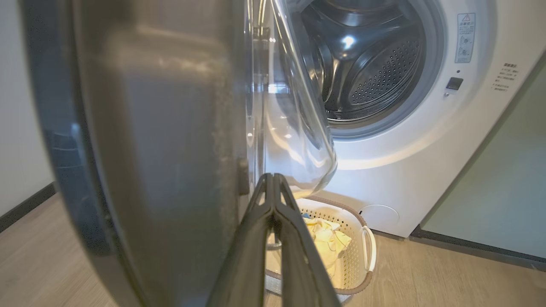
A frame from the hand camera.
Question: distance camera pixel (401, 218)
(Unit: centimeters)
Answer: 58.0cm, roughly.

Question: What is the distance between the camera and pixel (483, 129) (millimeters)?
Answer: Looks like 385mm.

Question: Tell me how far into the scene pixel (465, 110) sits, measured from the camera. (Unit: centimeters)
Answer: 37.8cm or so.

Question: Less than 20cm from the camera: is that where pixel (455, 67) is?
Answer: No

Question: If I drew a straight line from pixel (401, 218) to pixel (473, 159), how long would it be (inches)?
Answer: 9.5in or so.

